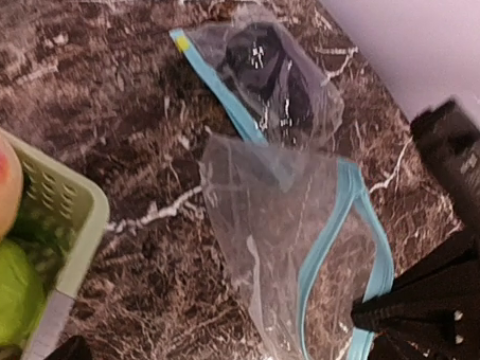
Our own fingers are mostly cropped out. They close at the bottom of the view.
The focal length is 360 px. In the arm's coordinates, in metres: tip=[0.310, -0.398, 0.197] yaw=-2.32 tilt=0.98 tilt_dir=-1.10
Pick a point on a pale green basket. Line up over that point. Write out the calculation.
Pale green basket: pixel (68, 202)
Where the gripper would land: (119, 341)
Gap right in the image: about -0.049 m
Gap up in the image: about 0.087 m
Image right, in the arm's axes = (cos(yaw), sin(yaw)) = (cos(-2.32), sin(-2.32)) = (-0.681, -0.732)
Image up, in the arm's axes = (-sin(yaw), cos(yaw)) = (0.732, -0.681)
Move = gap right * image right + gap up * image up = -0.049 * (-0.681, -0.732) + 0.087 * (0.732, -0.681) = (0.097, -0.023) m
New position = tip + move = (0.310, -0.398) + (0.097, -0.023) = (0.407, -0.421) m
Distance to move = sqrt(0.097^2 + (-0.023)^2) = 0.100 m
Lined up before the move (within 0.02 m)? 0.100 >= 0.02, so no
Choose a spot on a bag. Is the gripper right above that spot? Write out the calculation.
Bag: pixel (278, 96)
Where the gripper would land: (119, 341)
Gap right in the image: about 0.124 m
Gap up in the image: about 0.227 m
Image right, in the arm's axes = (cos(yaw), sin(yaw)) = (cos(-2.32), sin(-2.32)) = (-0.681, -0.732)
Image up, in the arm's axes = (-sin(yaw), cos(yaw)) = (0.732, -0.681)
Move = gap right * image right + gap up * image up = 0.124 * (-0.681, -0.732) + 0.227 * (0.732, -0.681) = (0.082, -0.245) m
New position = tip + move = (0.310, -0.398) + (0.082, -0.245) = (0.392, -0.643) m
Distance to move = sqrt(0.082^2 + (-0.245)^2) = 0.258 m
Lined up (within 0.02 m)? 0.258 >= 0.02, so no
